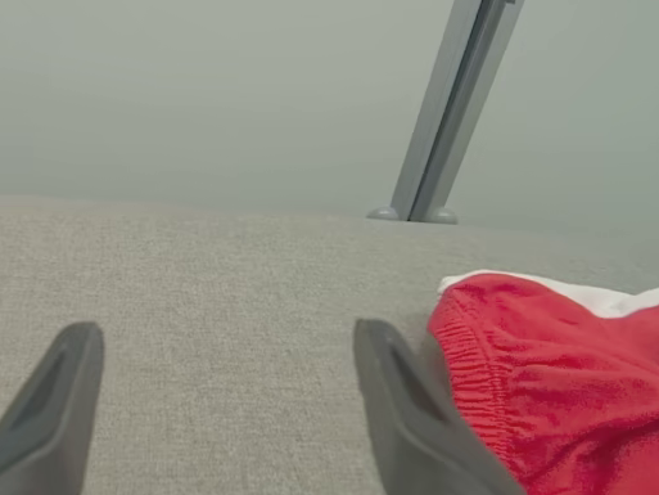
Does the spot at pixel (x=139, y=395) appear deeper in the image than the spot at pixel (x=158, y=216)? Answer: no
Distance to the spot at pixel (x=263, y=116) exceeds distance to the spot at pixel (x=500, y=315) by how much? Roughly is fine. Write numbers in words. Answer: three hundred seventy-seven millimetres
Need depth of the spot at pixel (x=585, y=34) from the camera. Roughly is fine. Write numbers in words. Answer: six hundred ninety-two millimetres
